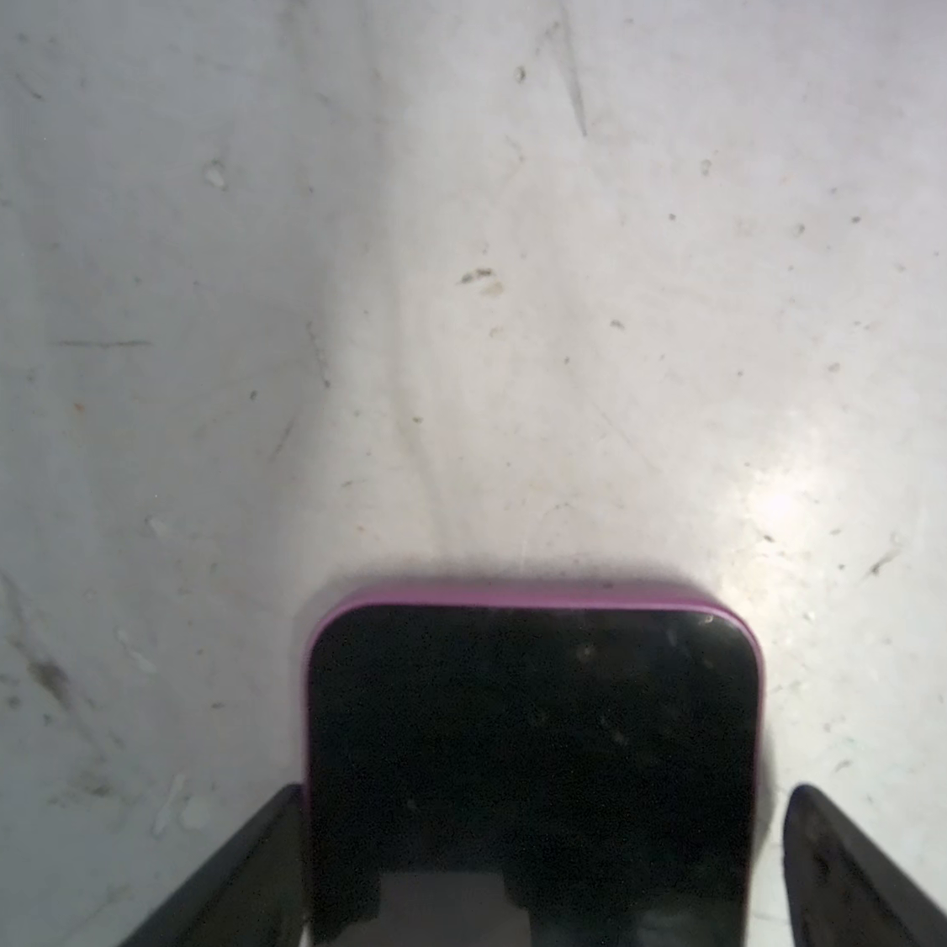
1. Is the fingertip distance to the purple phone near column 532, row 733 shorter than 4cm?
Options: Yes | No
Yes
